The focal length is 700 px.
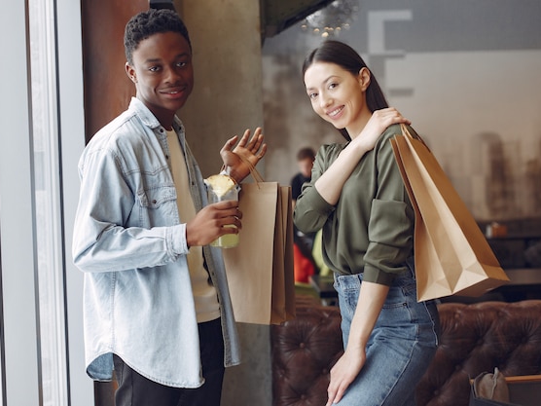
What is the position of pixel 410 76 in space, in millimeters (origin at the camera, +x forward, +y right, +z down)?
(6854, 1367, -1239)

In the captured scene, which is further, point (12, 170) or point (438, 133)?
point (438, 133)

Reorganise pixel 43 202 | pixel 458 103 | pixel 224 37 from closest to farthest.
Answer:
pixel 43 202 < pixel 224 37 < pixel 458 103

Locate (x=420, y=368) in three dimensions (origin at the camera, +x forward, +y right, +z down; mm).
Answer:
(1621, 348, 383)

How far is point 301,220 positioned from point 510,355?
170cm

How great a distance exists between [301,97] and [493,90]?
1.90 meters

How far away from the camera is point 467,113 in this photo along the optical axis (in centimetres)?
686

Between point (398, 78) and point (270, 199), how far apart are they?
5286mm

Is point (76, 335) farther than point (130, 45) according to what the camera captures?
Yes

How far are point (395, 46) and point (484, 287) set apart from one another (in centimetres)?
559

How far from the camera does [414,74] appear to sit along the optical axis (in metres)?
6.87

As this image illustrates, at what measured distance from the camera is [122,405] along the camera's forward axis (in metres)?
1.63

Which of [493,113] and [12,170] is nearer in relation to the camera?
[12,170]

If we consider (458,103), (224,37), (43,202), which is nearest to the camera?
(43,202)

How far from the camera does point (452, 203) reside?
1.56 m

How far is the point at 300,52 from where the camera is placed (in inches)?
268

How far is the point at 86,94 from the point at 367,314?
55.4 inches

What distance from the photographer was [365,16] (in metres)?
6.79

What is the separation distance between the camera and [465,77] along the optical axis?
687 cm

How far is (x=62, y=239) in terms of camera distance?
2.37 meters

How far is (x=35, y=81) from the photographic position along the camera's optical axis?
7.03 feet

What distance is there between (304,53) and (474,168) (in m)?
2.03

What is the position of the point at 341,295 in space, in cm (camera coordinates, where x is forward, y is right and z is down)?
(169, 17, 22)
